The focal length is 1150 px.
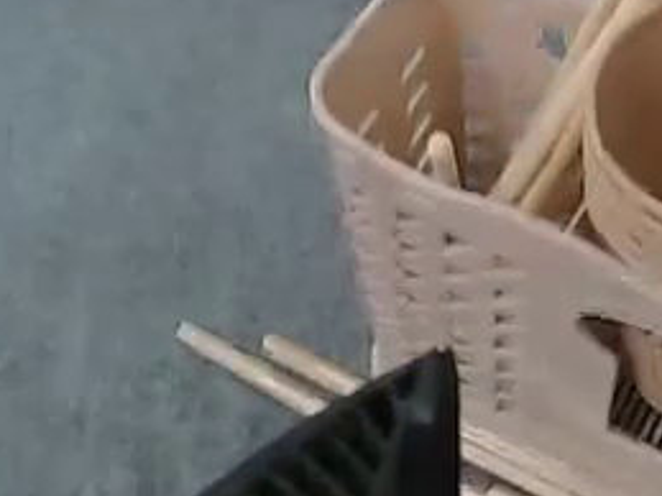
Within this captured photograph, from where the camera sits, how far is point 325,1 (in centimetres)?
52.4

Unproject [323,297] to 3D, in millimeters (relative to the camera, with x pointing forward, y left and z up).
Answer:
(445, 3, -19)

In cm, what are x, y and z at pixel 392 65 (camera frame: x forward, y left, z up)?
(33.4, -1.7, 5.3)

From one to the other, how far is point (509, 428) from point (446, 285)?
0.09 metres

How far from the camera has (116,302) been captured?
45.6cm

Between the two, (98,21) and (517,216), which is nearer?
(517,216)

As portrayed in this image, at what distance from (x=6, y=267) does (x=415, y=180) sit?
23.0 centimetres

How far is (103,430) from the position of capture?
1.409 feet

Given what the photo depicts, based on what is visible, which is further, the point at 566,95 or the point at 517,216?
the point at 566,95

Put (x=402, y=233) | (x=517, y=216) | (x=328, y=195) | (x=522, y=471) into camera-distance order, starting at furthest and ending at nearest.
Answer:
(x=328, y=195)
(x=522, y=471)
(x=402, y=233)
(x=517, y=216)

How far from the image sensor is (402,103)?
34.2 cm

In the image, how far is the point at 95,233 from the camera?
1.553ft

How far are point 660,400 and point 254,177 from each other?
0.689ft

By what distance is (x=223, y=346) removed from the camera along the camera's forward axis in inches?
17.32

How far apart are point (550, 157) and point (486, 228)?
41mm

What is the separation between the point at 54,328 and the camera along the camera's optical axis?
0.45 meters

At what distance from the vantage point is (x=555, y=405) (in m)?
0.35

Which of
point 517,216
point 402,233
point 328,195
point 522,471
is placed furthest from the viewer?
point 328,195

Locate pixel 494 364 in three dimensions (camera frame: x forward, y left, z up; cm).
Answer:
(35.0, -4.9, -3.6)

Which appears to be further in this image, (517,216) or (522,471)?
(522,471)

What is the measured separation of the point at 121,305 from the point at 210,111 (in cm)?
9.5

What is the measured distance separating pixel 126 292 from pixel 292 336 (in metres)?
0.07

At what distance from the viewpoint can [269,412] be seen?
0.42 metres
